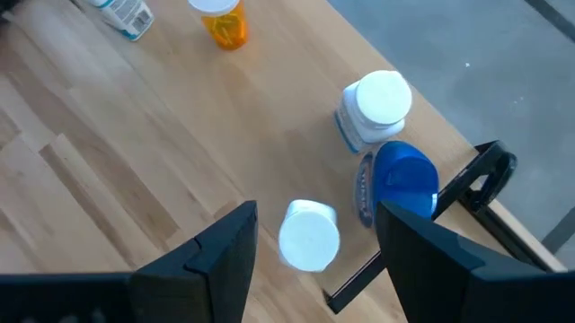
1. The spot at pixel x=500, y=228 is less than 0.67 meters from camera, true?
Yes.
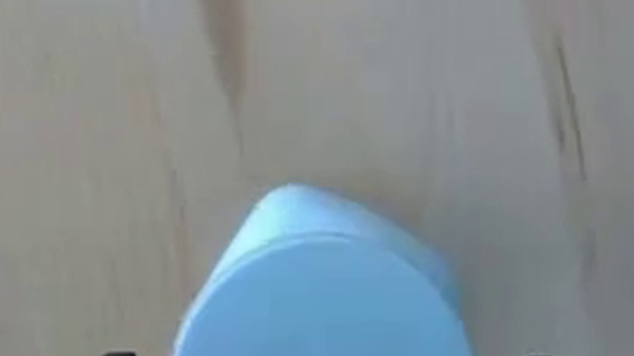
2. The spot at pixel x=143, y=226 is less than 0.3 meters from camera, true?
Yes.
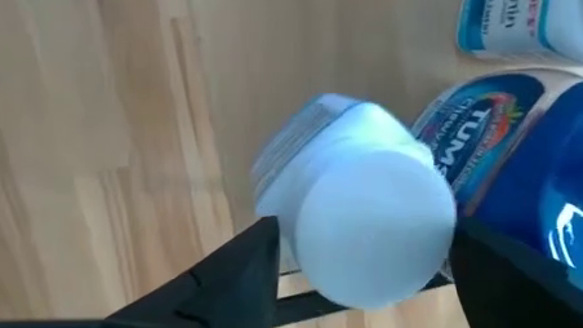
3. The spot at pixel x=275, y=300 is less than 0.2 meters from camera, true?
Yes.
